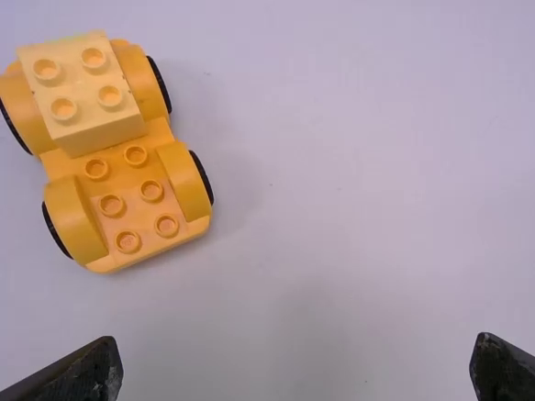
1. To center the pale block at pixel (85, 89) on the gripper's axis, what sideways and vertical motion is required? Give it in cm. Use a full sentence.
The sideways and vertical offset from the gripper's axis to the pale block at pixel (85, 89) is 7.8 cm left and 6.0 cm up.
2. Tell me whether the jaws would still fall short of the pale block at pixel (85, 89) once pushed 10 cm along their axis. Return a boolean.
false
